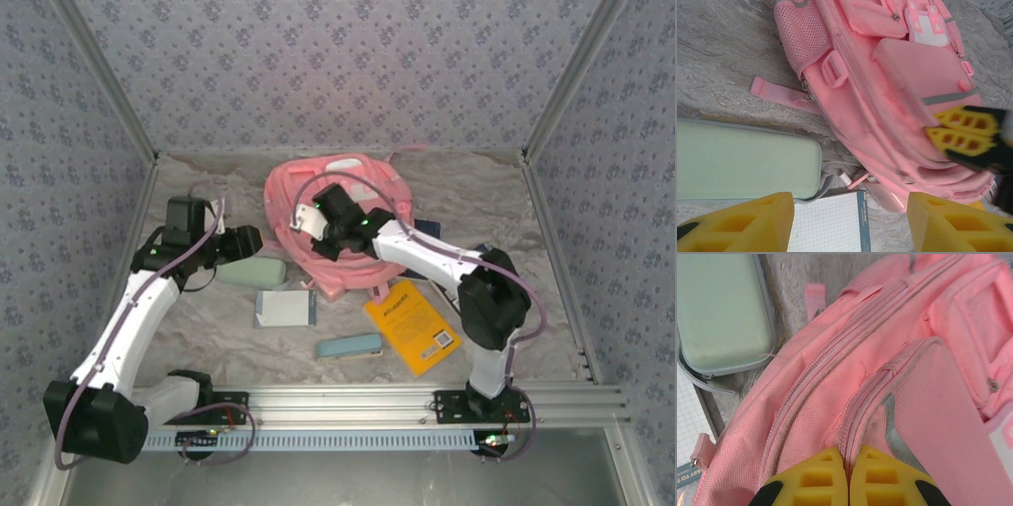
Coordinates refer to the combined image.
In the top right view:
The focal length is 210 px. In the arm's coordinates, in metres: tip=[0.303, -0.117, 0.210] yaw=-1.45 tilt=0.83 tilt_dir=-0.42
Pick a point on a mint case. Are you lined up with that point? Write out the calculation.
Mint case: pixel (740, 160)
Going straight down, the gripper lands at: (782, 188)
Offset right in the picture ≈ -0.044 m
Offset up in the picture ≈ 0.028 m
Picture right, in the arm's axes = (cos(yaw), sin(yaw)) = (cos(-1.45), sin(-1.45)) = (0.121, -0.993)
Picture up, in the arm's axes = (-sin(yaw), cos(yaw)) = (0.993, 0.121)
Move = offset right · picture right + offset up · picture up = -0.044 · (0.121, -0.993) + 0.028 · (0.993, 0.121) = (0.022, 0.047) m
Goal = tip + move = (0.303, -0.117) + (0.022, 0.047) = (0.325, -0.070) m
Distance to move = √(0.022² + 0.047²) = 0.052 m
Lined up (within 0.02 m)? 0.052 ≥ 0.02, so no
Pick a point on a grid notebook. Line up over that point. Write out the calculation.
Grid notebook: pixel (826, 223)
Going straight down, the gripper lands at: (782, 188)
Offset right in the picture ≈ 0.068 m
Offset up in the picture ≈ -0.048 m
Picture right, in the arm's axes = (cos(yaw), sin(yaw)) = (cos(-1.45), sin(-1.45)) = (0.121, -0.993)
Picture up, in the arm's axes = (-sin(yaw), cos(yaw)) = (0.993, 0.121)
Move = offset right · picture right + offset up · picture up = 0.068 · (0.121, -0.993) + (-0.048) · (0.993, 0.121) = (-0.039, -0.073) m
Goal = tip + move = (0.303, -0.117) + (-0.039, -0.073) = (0.264, -0.190) m
Distance to move = √((-0.039)² + (-0.073)²) = 0.083 m
Already lined up (within 0.02 m)? 0.083 ≥ 0.02, so no
